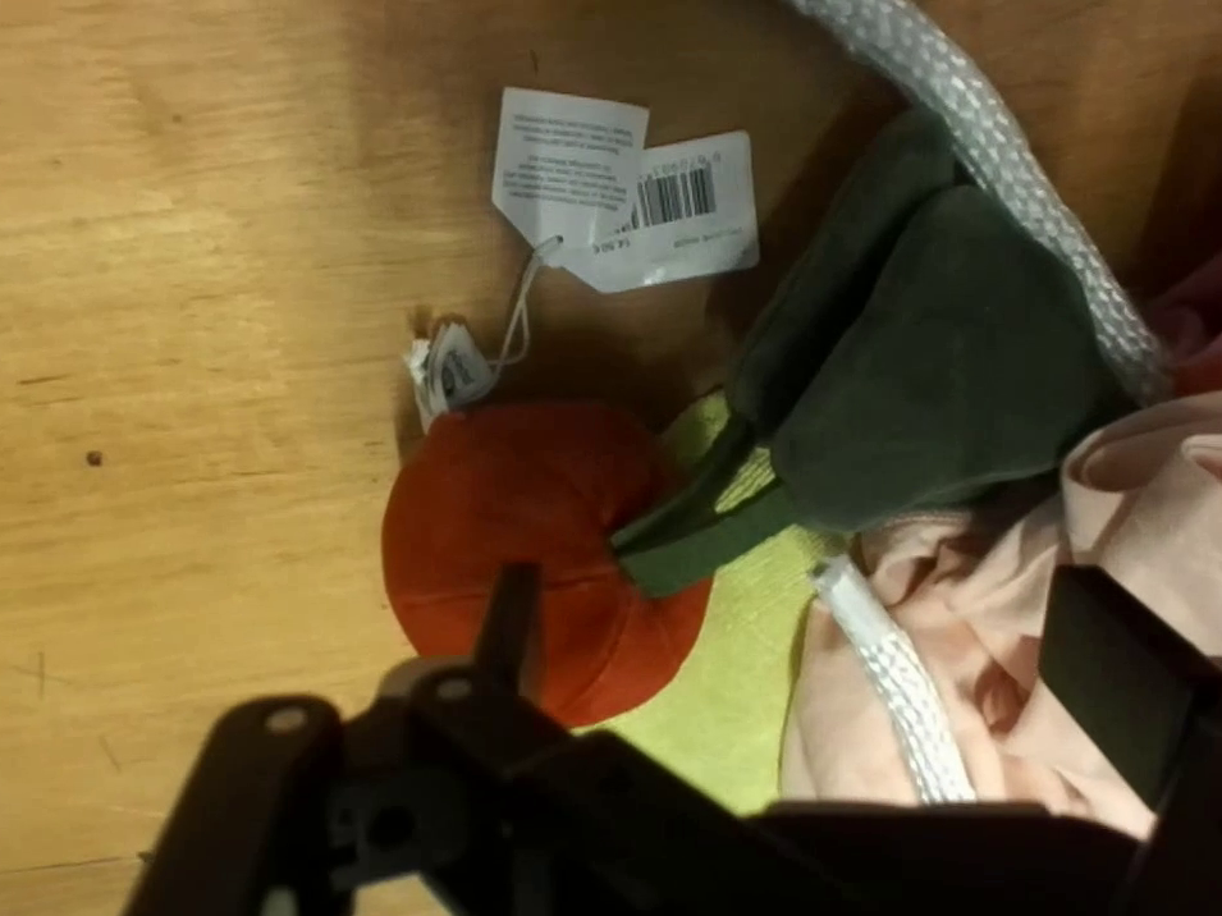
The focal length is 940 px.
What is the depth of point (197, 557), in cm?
26.5
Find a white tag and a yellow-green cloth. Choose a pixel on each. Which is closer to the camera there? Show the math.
White tag: at (567, 136), depth ≈ 20.8 cm
Yellow-green cloth: at (709, 724), depth ≈ 28.0 cm
Depths: 20.8 < 28.0
Closer to the camera: white tag
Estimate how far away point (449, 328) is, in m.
0.229
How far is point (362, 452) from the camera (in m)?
0.250
